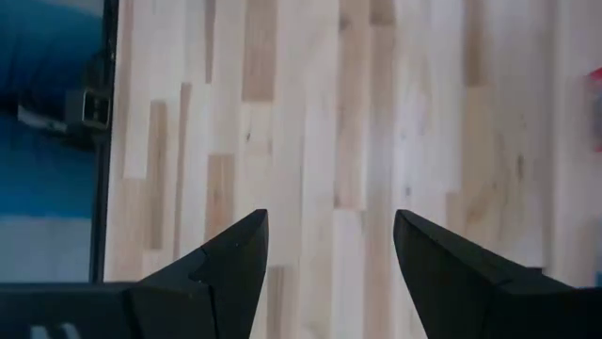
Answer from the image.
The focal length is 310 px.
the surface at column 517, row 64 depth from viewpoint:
42.1 cm
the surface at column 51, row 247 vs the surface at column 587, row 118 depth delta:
95.2 cm
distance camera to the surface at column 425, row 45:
42.6 cm
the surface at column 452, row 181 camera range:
41.8 cm
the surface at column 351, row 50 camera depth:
42.8 cm
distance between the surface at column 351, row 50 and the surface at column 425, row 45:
10.5 cm
